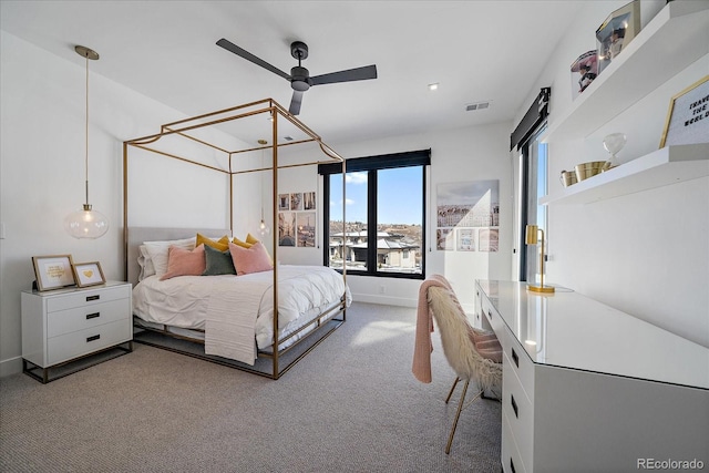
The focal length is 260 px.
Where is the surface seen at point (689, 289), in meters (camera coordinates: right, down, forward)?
(1.32, 0.21, 1.03)

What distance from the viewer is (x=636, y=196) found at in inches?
51.4

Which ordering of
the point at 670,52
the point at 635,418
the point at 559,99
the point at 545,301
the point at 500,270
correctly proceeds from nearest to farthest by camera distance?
the point at 635,418, the point at 670,52, the point at 545,301, the point at 559,99, the point at 500,270

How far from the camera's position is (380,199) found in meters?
4.54

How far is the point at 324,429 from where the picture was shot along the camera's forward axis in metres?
1.59

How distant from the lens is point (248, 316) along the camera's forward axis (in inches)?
86.9

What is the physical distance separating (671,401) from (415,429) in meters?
1.28

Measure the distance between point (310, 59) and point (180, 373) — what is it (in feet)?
9.77

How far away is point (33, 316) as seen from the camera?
210 centimetres

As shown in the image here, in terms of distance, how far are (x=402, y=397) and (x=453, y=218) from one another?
2.83m

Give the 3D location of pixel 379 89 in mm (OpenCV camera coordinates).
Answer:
(278, -1645, 2932)

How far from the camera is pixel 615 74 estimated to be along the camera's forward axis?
3.71ft

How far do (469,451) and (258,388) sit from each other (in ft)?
4.84

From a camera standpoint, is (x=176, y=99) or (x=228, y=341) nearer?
(x=228, y=341)

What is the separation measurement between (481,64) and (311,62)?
1609 mm

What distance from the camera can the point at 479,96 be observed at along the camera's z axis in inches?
121

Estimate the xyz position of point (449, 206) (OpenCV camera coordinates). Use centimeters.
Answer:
(147, -46, 407)

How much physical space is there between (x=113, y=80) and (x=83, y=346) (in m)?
2.68

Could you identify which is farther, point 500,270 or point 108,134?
point 500,270

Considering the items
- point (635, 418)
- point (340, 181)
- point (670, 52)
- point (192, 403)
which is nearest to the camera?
point (635, 418)

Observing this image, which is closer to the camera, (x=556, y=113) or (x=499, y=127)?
(x=556, y=113)

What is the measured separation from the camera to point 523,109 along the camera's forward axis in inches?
126

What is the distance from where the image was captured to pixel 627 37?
1.16 m
